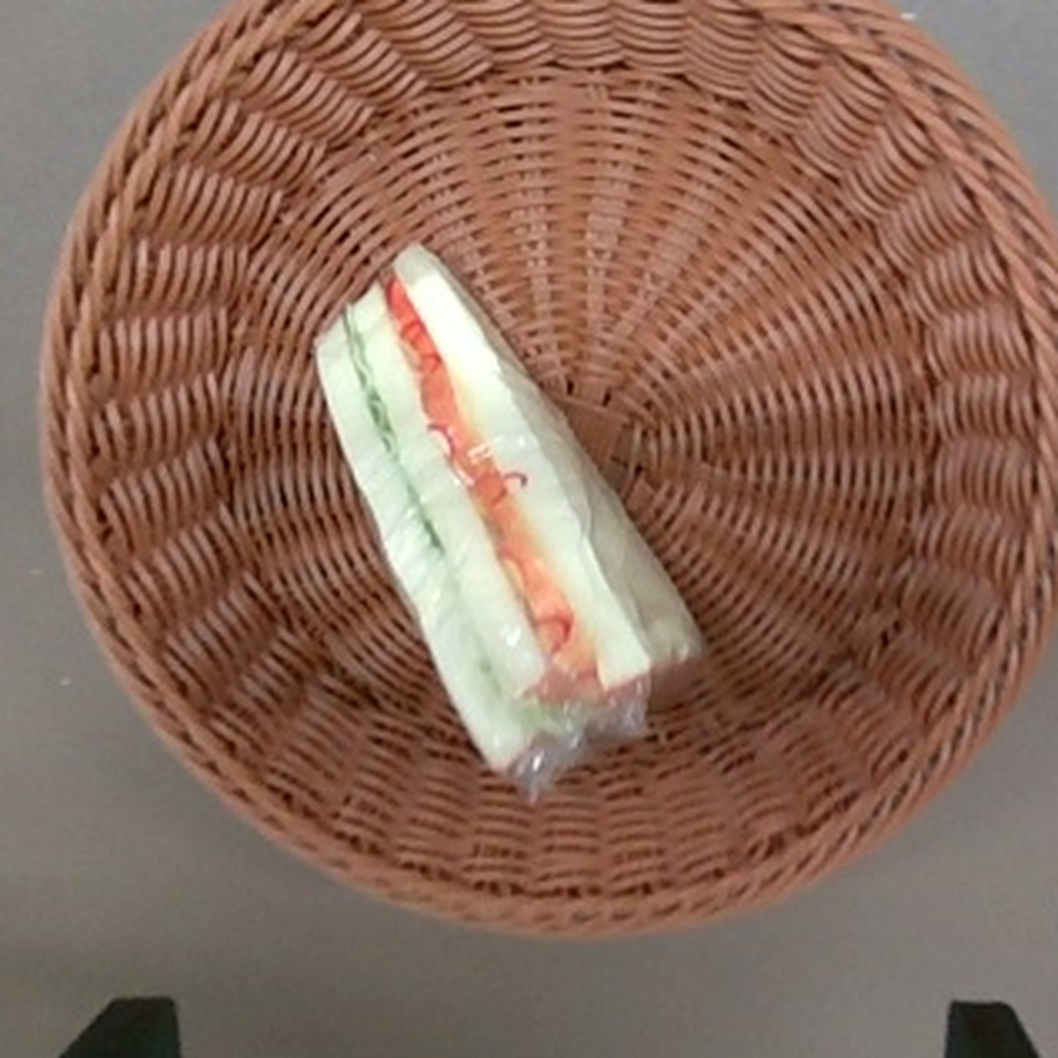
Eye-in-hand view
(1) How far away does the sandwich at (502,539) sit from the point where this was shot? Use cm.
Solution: 31.9 cm
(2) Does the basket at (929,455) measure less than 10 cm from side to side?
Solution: No
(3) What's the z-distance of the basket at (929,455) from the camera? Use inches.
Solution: 15.9 in
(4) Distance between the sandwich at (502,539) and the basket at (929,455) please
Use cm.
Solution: 15.1 cm
